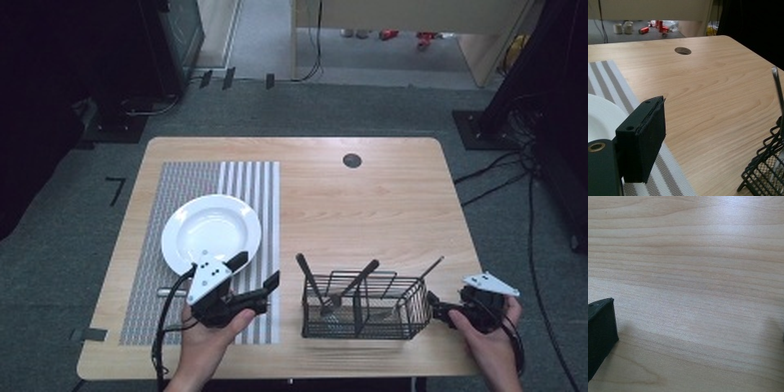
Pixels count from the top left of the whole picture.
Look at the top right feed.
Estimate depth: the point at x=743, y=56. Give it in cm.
55.2 cm.
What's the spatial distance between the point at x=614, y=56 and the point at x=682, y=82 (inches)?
The distance is about 7.2 in.
